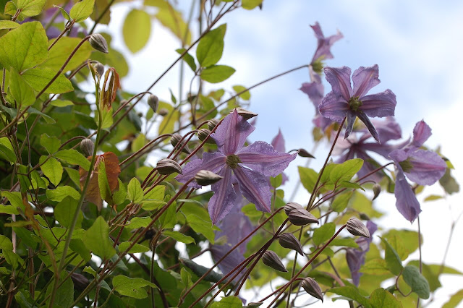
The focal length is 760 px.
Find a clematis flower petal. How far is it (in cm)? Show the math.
Pixel: (265, 158)
Edge pixels: (236, 152), (289, 163)
Size in the image = √((289 − 236)² + (163 − 152)²) = 54 px
True size ≈ 3.5 cm
Distance = focal length × true size / size in the image = 760 × 3.5 / 54 = 49.3 cm
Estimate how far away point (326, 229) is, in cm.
54.0
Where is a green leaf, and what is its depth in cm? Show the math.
Pixel: (45, 78)
Edge pixels: (22, 74), (73, 88)
Size in the image = √((73 − 22)² + (88 − 74)²) = 53 px
True size ≈ 3.2 cm
Distance = focal length × true size / size in the image = 760 × 3.2 / 53 = 45.9 cm
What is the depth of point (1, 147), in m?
0.457
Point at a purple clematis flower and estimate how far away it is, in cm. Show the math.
Pixel: (238, 168)
Edge pixels: (210, 218), (252, 127)
Size in the image = √((252 − 210)² + (218 − 127)²) = 100 px
True size ≈ 6.5 cm
Distance = focal length × true size / size in the image = 760 × 6.5 / 100 = 49.4 cm
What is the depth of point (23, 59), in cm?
45.4
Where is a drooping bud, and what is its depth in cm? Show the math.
Pixel: (207, 178)
Edge pixels: (194, 178), (223, 178)
Size in the image = 223 − 194 = 29 px
True size ≈ 1.6 cm
Distance = focal length × true size / size in the image = 760 × 1.6 / 29 = 41.9 cm
